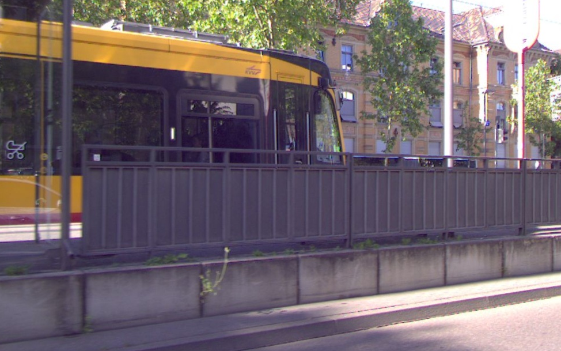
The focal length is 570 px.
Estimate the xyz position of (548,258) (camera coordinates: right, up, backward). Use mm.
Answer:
(3505, -1042, -7575)

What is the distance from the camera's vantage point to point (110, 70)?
828 centimetres

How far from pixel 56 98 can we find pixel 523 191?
19.2 feet

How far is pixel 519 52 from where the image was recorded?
25.6 ft

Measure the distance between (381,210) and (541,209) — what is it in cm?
284

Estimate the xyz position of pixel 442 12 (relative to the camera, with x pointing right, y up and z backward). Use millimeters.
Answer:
(1993, 1934, -7036)

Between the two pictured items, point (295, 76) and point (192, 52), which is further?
point (295, 76)

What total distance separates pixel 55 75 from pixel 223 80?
482 cm

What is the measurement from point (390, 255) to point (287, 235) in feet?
3.92

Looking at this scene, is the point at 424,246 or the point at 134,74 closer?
the point at 424,246

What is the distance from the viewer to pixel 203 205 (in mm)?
5076

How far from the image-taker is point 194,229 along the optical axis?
16.5 ft

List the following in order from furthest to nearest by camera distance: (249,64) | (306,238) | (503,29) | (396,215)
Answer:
(249,64) → (503,29) → (396,215) → (306,238)

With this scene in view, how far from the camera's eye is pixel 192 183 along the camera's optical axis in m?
5.03

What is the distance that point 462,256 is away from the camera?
6659mm

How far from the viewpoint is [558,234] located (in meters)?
7.67

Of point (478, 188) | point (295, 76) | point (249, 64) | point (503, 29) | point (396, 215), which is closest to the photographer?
point (396, 215)

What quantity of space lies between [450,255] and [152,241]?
344cm

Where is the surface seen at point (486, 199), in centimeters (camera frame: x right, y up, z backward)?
(252, -28, -706)

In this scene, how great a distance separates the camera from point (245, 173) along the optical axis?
5293 millimetres

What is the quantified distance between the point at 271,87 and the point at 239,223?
6.80 metres

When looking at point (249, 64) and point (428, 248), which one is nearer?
point (428, 248)

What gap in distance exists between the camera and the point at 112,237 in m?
4.60
